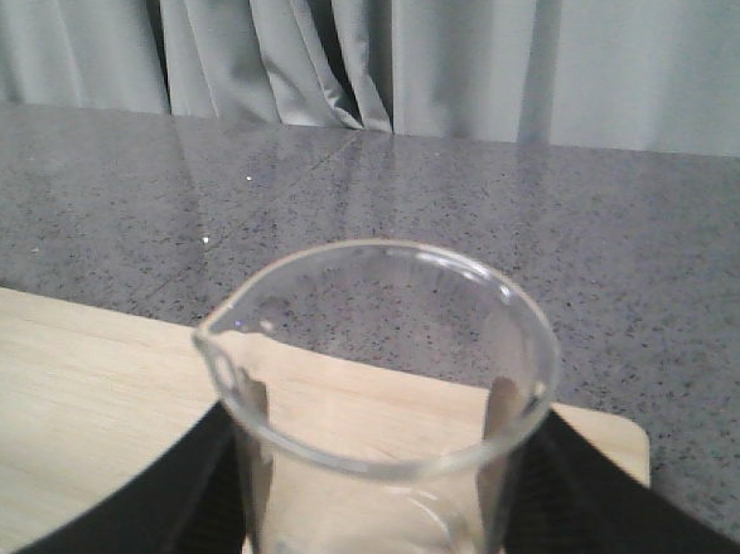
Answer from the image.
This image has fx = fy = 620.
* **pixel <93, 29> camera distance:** 59 centimetres
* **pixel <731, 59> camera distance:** 42 centimetres
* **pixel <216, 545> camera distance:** 9 centimetres
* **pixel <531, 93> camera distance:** 50 centimetres
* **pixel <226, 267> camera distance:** 32 centimetres
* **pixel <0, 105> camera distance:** 66 centimetres
